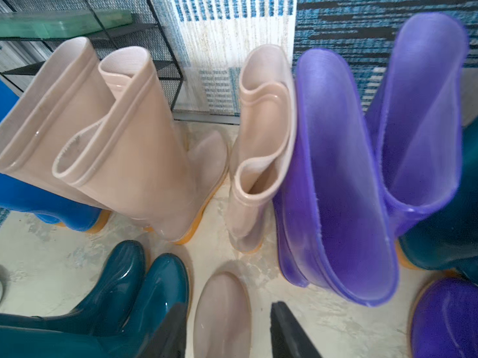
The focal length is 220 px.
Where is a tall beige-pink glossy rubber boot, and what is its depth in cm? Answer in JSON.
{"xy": [222, 326], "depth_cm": 31.3}
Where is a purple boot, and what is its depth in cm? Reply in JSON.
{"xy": [458, 350], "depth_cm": 25.6}
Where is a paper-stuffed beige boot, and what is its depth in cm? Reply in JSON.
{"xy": [263, 96], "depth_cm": 19.6}
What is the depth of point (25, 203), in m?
0.33
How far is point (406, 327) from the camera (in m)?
0.31
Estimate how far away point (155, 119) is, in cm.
24.5
